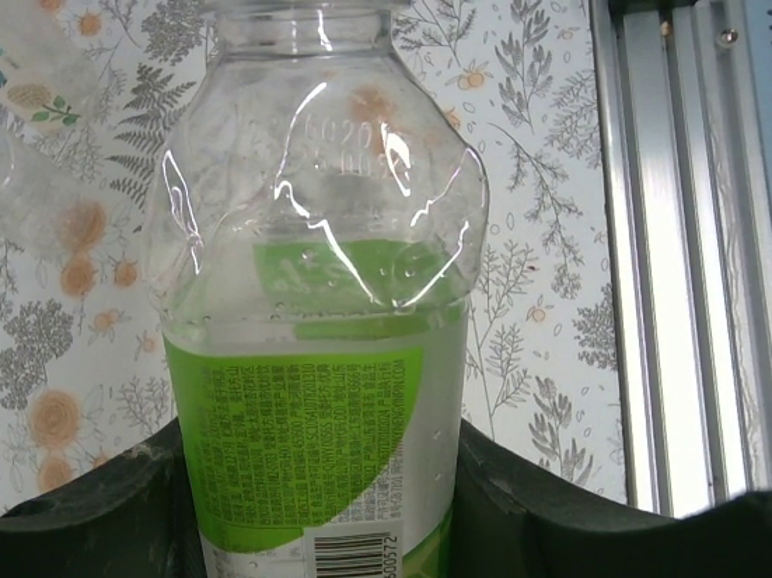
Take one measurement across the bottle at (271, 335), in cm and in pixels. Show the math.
Real size ≈ 4.7 cm
Opposite edges: (166, 335), (465, 335)
Size in the image = 465 - 166 = 299 px
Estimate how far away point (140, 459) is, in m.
0.094
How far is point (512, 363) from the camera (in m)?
0.342
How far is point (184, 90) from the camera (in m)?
0.421
